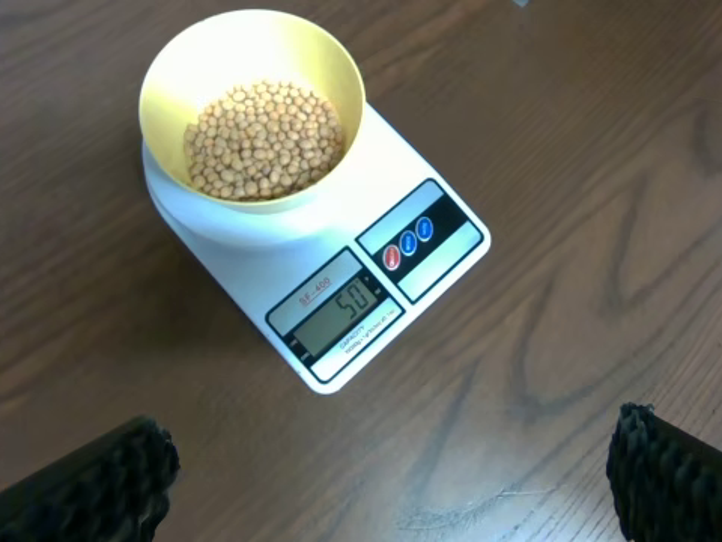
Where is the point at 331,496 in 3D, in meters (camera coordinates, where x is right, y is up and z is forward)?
(-0.017, -0.132, 0.288)

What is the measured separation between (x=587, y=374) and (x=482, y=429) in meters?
0.08

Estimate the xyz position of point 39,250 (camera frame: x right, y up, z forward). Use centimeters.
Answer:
(-20.6, 1.3, 32.7)

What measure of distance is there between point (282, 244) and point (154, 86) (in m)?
0.11

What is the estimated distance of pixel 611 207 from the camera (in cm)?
34.4

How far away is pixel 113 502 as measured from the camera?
0.263 ft

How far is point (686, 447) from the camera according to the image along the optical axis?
0.07 metres

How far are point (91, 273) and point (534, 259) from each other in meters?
0.29

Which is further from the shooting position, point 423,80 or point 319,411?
point 423,80

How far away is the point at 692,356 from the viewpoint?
1.029ft

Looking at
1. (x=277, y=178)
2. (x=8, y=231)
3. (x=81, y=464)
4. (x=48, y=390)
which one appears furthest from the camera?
(x=8, y=231)

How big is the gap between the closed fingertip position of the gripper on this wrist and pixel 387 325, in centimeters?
20.7

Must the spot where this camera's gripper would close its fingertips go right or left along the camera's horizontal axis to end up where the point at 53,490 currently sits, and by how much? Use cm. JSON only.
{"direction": "left", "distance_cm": 4.6}

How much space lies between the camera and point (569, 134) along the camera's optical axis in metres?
0.36

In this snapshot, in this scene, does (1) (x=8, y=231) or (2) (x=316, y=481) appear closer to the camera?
(2) (x=316, y=481)

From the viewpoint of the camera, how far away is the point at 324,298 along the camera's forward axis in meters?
0.30

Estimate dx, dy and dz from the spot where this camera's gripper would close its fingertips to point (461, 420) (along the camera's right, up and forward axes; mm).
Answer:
(57, -59, 206)

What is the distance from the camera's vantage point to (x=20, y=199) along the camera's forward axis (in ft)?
1.11

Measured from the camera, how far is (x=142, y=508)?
0.289ft

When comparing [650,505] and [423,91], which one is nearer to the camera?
[650,505]

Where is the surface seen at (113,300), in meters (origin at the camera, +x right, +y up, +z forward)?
(-0.156, -0.019, 0.319)

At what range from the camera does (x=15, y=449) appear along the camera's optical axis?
0.29 meters

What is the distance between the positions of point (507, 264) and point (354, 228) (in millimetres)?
109

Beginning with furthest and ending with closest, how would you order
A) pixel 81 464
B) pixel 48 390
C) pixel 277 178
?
1. pixel 48 390
2. pixel 277 178
3. pixel 81 464

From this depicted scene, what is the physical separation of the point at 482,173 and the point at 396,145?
0.225 ft

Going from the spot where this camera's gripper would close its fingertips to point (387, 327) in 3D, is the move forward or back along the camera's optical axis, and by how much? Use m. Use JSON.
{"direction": "forward", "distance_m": 0.207}

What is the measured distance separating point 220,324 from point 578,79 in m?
0.33
